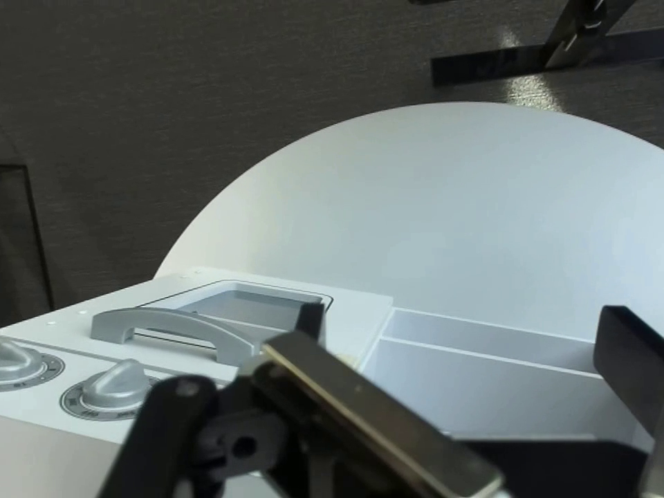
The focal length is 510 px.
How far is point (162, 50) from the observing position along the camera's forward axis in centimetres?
153.9

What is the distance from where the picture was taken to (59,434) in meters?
0.256

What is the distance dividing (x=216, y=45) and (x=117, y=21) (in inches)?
12.79

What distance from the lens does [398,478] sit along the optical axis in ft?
0.251

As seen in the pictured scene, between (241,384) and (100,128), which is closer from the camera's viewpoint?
(241,384)

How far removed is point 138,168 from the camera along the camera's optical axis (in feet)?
5.289

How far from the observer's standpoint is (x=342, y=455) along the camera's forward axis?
0.089 meters

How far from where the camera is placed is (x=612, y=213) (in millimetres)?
583

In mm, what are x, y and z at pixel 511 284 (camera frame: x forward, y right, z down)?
(624, 226, 45)

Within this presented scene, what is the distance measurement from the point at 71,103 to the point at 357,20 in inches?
36.77

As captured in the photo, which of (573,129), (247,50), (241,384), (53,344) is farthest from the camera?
(247,50)

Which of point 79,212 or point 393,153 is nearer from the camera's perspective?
point 393,153

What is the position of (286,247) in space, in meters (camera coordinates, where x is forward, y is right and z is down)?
(0.698, -0.061, -0.001)

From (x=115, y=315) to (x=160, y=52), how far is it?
1.369 metres

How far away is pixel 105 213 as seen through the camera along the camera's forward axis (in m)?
1.664

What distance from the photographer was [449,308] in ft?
2.126

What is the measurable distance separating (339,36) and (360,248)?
912mm

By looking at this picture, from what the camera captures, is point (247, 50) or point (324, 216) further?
point (247, 50)

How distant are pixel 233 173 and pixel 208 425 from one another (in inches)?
58.22

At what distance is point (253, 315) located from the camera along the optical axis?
59.1 cm

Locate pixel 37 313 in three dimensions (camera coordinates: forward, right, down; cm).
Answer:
(177.9, -98.6, 21.8)

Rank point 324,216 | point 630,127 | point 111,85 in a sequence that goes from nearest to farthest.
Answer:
point 324,216 < point 630,127 < point 111,85

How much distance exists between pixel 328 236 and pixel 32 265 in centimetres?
146.3
